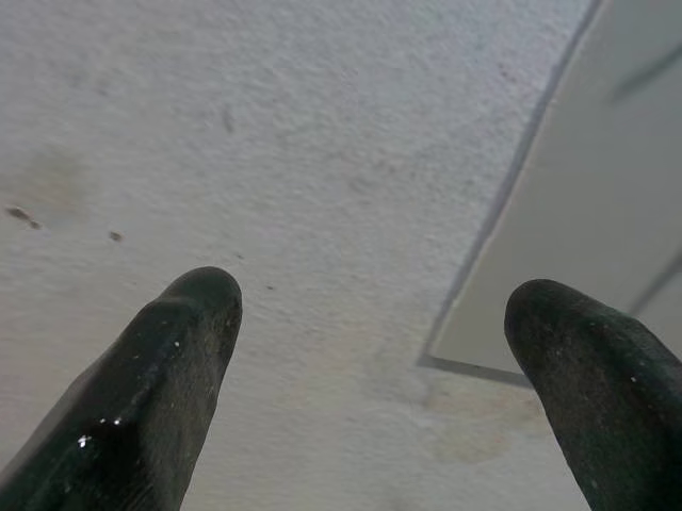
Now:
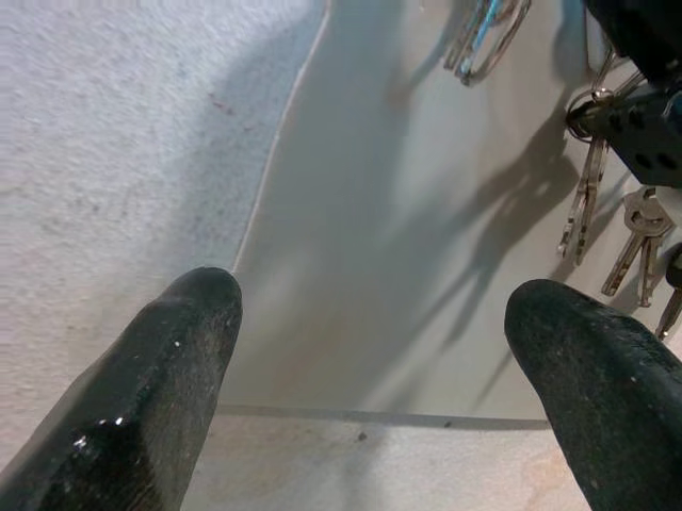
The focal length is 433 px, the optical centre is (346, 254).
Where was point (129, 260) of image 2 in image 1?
[409, 218]
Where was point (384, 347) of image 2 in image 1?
hidden
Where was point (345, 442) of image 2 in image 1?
hidden
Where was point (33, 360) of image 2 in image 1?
[323, 303]
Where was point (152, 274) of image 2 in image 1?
[425, 232]
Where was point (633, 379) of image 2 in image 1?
on the gripper
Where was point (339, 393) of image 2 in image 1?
hidden
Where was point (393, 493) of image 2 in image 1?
hidden
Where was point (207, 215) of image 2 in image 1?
[478, 179]
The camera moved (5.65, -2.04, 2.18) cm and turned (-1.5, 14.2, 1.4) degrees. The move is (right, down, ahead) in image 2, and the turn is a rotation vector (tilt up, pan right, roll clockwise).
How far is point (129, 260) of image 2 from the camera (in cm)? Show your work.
In image 1: (409, 218)
Lens distortion: small
Without the rotation = (409, 218) rotated by (1.5, -14.2, -1.4) degrees = (300, 206)
Shift in x = 300 - 129 = 171 px
Pixels from centre = 300 - 346 = -46 px
Depth = (focal length · move right - pixels from centre · move ahead) / shift = (433 · 5.65 - (-46) · 2.18) / 171 = (2446.45 - (-100.28)) / 171 = 2546.73 / 171 = 14.9 cm
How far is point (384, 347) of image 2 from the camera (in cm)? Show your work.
In image 1: hidden, so can't triangulate
Depth ≈ 20.5 cm
